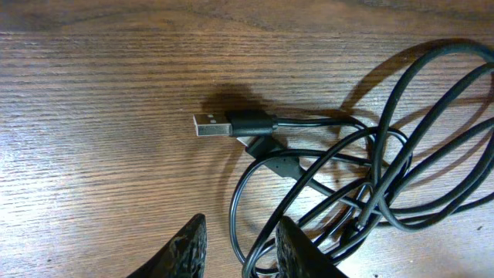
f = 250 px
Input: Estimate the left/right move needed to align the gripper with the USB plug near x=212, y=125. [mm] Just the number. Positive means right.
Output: -12
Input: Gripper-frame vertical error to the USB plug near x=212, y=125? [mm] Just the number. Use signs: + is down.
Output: -35
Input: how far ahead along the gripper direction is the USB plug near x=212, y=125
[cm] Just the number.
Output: 1.7
